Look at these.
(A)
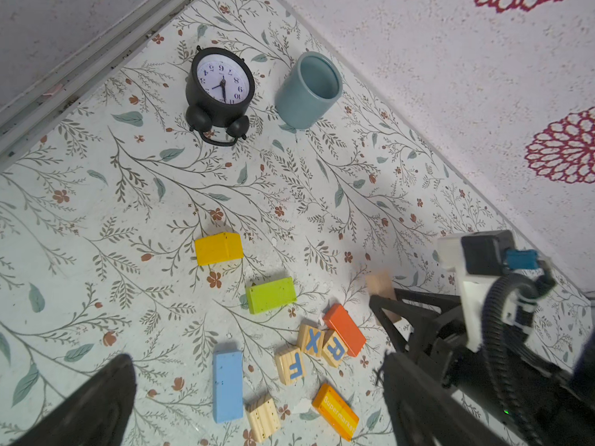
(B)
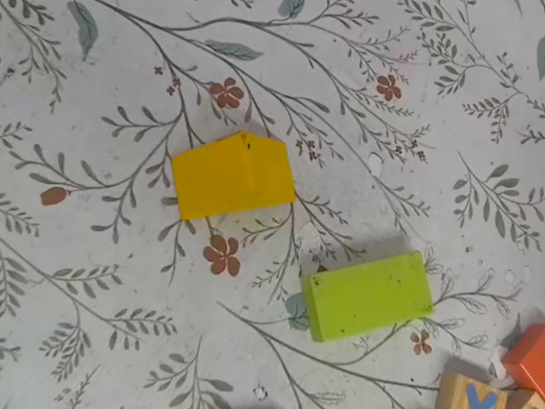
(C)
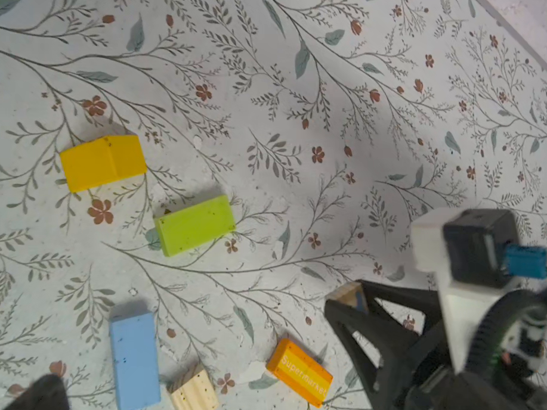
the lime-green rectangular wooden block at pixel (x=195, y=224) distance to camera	32.1 cm
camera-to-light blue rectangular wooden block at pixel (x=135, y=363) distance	29.5 cm
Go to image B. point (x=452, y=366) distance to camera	29.0 cm
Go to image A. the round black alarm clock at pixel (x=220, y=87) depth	33.5 cm
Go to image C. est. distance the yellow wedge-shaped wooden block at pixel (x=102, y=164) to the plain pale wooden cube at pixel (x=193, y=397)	17.7 cm
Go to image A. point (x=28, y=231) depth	22.1 cm
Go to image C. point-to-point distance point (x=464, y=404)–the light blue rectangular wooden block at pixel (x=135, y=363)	25.4 cm
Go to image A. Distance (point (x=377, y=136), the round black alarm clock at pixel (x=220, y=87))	31.4 cm
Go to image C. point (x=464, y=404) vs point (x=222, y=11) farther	Point (x=222, y=11)
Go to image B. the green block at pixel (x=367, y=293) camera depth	26.8 cm
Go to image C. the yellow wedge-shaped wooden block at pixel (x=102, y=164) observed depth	28.0 cm
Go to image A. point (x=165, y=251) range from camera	28.2 cm
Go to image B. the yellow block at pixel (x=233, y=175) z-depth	25.3 cm
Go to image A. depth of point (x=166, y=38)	34.3 cm
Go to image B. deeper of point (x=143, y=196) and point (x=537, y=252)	Point (x=537, y=252)
